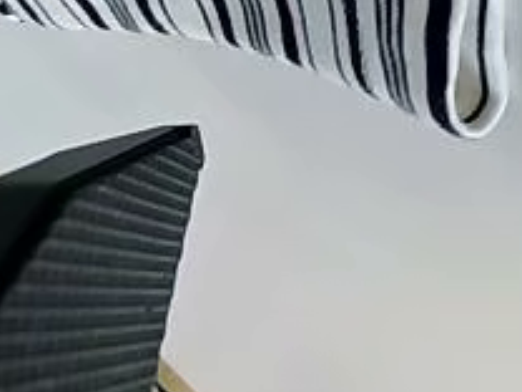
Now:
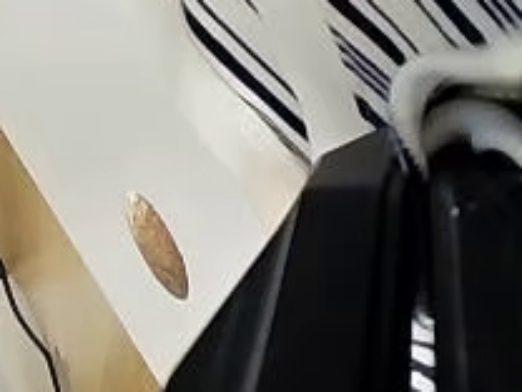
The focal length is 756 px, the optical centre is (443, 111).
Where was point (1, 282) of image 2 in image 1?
out of view
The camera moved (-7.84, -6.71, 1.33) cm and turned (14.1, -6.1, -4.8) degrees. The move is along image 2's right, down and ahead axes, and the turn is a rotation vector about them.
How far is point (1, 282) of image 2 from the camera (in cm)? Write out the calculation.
Match in image 1: out of view, so can't triangulate
Depth ≈ 66.6 cm
